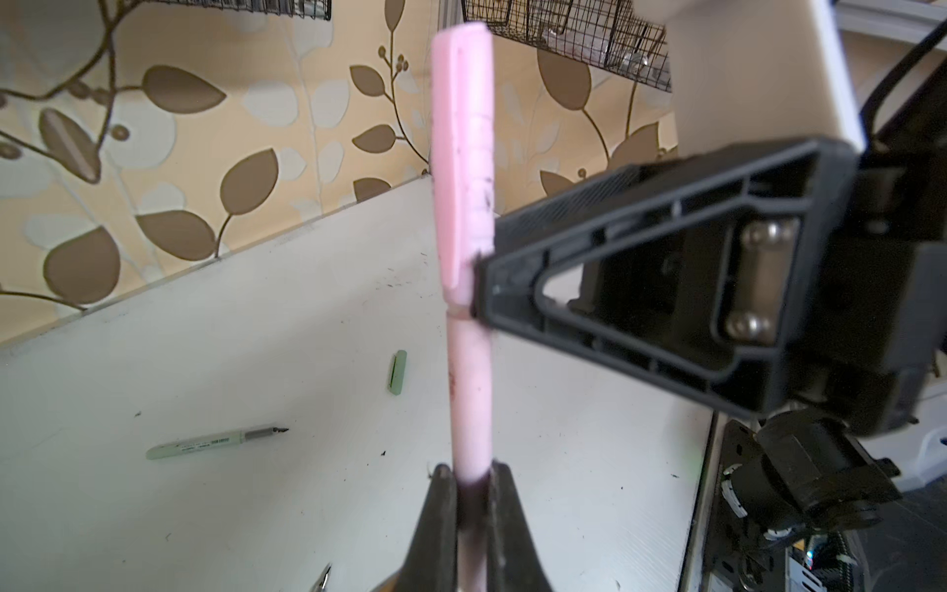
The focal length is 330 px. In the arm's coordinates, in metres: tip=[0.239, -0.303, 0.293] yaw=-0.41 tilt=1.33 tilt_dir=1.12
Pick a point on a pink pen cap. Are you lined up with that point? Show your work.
Pink pen cap: at (461, 153)
Going straight down, the gripper lands at: (473, 481)
Gap right in the picture ≈ -0.015 m
Gap up in the picture ≈ 0.035 m
Picture right, in the arm's axes = (cos(yaw), sin(yaw)) = (cos(-0.41), sin(-0.41)) = (0.917, -0.399)
Picture up, in the arm's axes = (-sin(yaw), cos(yaw)) = (0.399, 0.917)
Move = gap right · picture right + gap up · picture up = -0.015 · (0.917, -0.399) + 0.035 · (0.399, 0.917) = (0.000, 0.038) m
Goal = tip + move = (0.239, -0.303) + (0.000, 0.038) = (0.239, -0.265) m
Distance to move = √(0.000² + 0.038²) = 0.038 m
Lined up (within 0.02 m)? 0.038 ≥ 0.02, so no
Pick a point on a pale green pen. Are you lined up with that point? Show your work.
Pale green pen: at (205, 443)
Going straight down, the gripper lands at: (473, 481)
Gap right in the picture ≈ -0.233 m
Gap up in the picture ≈ 0.123 m
Picture right, in the arm's axes = (cos(yaw), sin(yaw)) = (cos(-0.41), sin(-0.41)) = (0.917, -0.399)
Picture up, in the arm's axes = (-sin(yaw), cos(yaw)) = (0.399, 0.917)
Move = gap right · picture right + gap up · picture up = -0.233 · (0.917, -0.399) + 0.123 · (0.399, 0.917) = (-0.165, 0.206) m
Goal = tip + move = (0.239, -0.303) + (-0.165, 0.206) = (0.074, -0.097) m
Distance to move = √((-0.165)² + 0.206²) = 0.264 m
Lined up (within 0.02 m)? 0.264 ≥ 0.02, so no
